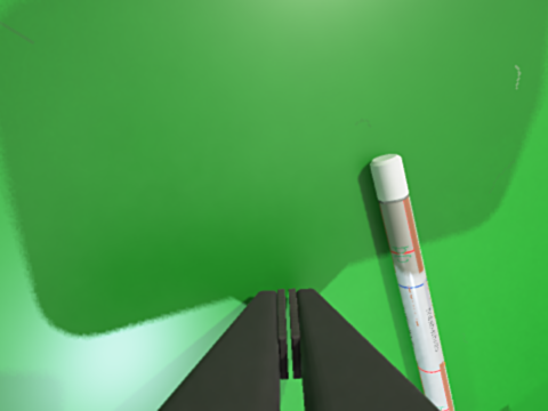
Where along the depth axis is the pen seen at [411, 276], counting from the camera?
115 mm
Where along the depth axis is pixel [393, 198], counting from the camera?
108 mm
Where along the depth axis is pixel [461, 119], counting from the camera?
118 mm
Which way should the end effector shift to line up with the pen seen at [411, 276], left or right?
right
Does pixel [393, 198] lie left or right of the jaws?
right
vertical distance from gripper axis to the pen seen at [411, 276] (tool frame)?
up 6 mm
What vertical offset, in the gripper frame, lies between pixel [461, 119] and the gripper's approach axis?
up 51 mm
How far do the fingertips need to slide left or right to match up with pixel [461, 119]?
right 56 mm
